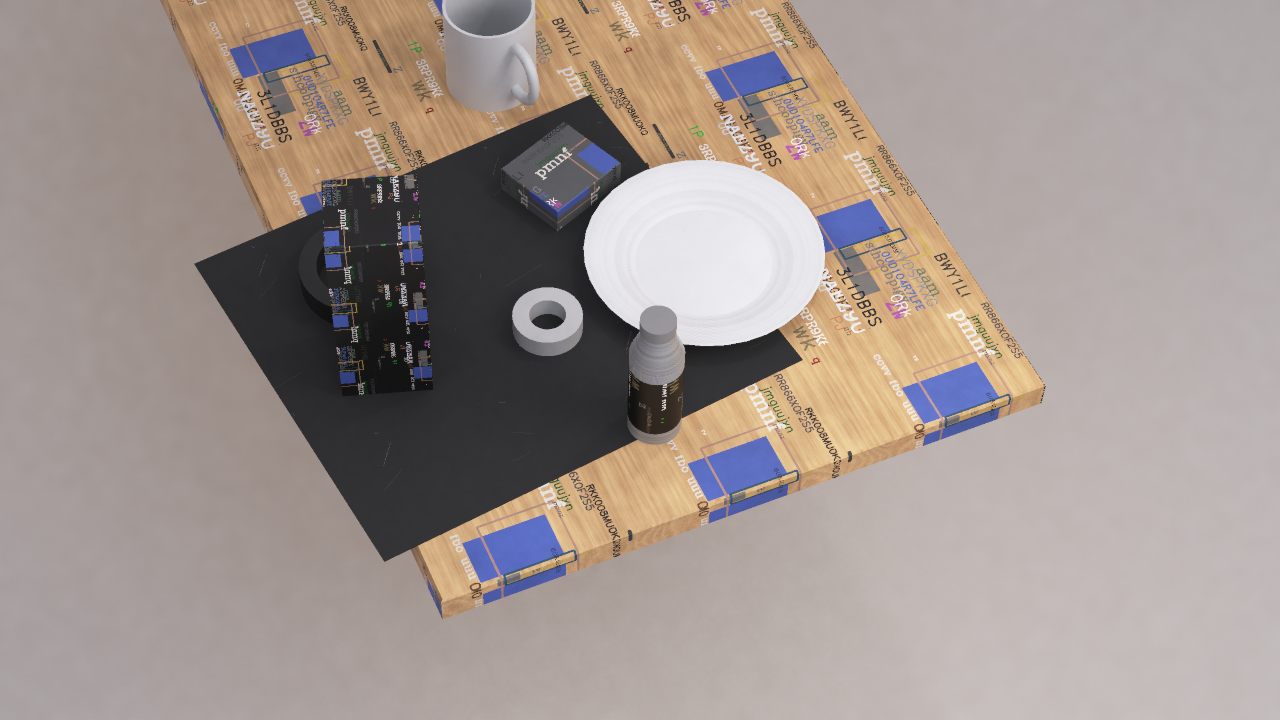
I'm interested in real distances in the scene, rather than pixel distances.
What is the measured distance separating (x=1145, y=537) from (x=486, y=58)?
100.4cm

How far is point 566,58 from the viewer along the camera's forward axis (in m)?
2.371

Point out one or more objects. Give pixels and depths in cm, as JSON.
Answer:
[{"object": "mug", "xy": [491, 53], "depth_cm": 226.5}, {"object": "box", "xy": [377, 284], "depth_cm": 201.0}]

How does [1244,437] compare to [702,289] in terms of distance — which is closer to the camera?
[702,289]

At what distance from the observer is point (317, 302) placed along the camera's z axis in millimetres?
2160

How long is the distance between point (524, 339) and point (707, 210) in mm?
224

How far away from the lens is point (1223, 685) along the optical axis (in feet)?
8.833

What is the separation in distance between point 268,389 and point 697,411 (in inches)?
36.20

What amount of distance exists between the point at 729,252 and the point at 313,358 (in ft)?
1.245

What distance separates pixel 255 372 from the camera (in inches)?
115.03

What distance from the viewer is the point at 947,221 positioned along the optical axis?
3082 millimetres

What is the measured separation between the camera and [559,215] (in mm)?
2225

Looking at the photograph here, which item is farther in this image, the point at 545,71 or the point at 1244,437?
the point at 1244,437

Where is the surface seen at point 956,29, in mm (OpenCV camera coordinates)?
(415, -434, 3283)

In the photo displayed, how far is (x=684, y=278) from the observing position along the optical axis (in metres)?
2.205

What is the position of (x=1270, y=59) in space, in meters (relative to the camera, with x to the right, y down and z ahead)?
(0.822, -0.392, 3.261)

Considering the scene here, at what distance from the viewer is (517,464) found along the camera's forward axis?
2086 millimetres

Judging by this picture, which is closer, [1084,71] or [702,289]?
[702,289]
